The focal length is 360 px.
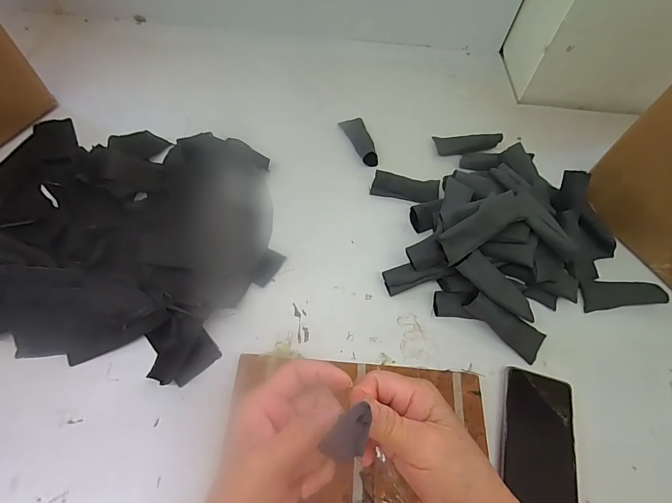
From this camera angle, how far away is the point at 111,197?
49.3cm

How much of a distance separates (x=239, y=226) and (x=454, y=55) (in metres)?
0.61

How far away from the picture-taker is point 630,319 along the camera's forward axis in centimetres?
46.7

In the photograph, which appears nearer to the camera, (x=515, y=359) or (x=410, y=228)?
(x=515, y=359)

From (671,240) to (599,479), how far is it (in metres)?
0.32

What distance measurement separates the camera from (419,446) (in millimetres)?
225

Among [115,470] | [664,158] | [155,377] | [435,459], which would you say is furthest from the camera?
[664,158]

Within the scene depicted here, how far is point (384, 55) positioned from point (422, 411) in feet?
2.36

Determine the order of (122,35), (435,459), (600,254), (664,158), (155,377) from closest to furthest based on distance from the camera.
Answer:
(435,459), (155,377), (664,158), (600,254), (122,35)

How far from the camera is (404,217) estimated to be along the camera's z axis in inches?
21.09

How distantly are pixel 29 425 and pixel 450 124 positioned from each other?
2.303 ft

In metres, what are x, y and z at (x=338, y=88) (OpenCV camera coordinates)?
(0.005, -0.306, 0.682)

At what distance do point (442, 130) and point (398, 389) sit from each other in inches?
19.84

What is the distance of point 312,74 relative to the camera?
71.1 centimetres

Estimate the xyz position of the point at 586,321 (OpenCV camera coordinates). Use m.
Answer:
(0.322, 0.090, 0.466)

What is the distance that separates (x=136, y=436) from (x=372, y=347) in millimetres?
267

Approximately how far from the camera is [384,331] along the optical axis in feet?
1.47

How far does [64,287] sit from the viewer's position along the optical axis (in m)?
0.41

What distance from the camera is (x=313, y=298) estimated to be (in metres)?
0.47

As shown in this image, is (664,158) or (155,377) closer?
(155,377)

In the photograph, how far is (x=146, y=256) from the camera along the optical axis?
43.8cm

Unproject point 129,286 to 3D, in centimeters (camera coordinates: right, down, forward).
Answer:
(-23.2, 3.9, 40.8)

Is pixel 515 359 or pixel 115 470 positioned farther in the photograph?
pixel 515 359
